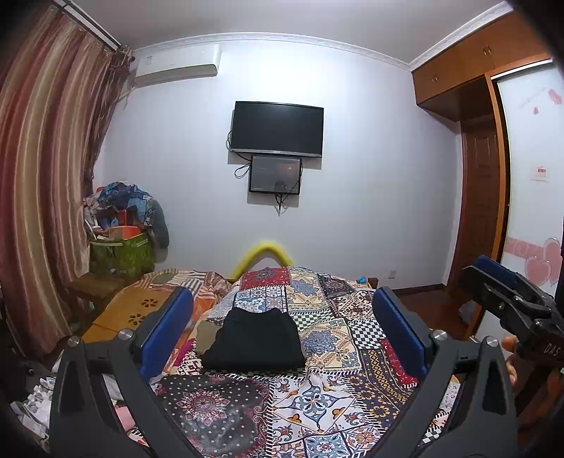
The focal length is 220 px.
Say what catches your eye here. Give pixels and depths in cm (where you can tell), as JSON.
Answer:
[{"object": "wooden wardrobe", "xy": [476, 211]}, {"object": "green bag", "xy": [122, 254], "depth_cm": 123.6}, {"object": "television", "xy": [277, 129], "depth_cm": 156.9}, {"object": "smaller screen", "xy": [274, 174], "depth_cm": 163.2}, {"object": "patchwork quilt", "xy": [317, 381], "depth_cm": 41.0}, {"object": "pants", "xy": [255, 342], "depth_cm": 51.6}]

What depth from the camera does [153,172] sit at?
62.23 inches

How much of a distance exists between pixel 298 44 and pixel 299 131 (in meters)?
0.983

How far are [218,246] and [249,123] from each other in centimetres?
103.4

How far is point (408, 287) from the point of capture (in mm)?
2046

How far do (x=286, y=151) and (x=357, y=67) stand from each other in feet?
3.947

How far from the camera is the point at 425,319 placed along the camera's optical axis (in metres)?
1.521

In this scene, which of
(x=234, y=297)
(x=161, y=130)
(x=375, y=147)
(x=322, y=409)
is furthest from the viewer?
(x=375, y=147)

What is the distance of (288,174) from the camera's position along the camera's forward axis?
1.642 m

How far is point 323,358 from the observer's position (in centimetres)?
49.6

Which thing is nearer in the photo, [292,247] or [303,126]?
[303,126]

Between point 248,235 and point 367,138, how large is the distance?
135.0 cm

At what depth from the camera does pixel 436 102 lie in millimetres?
1500

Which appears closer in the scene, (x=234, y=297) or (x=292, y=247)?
(x=234, y=297)

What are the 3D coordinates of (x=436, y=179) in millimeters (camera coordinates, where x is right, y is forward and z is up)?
(1638, 1863, 524)

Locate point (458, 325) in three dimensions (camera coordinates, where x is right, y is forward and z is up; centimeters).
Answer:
(155.8, 131.5, -86.3)

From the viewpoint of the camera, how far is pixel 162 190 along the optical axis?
1.618 metres

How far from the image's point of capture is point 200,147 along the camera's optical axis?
5.254ft
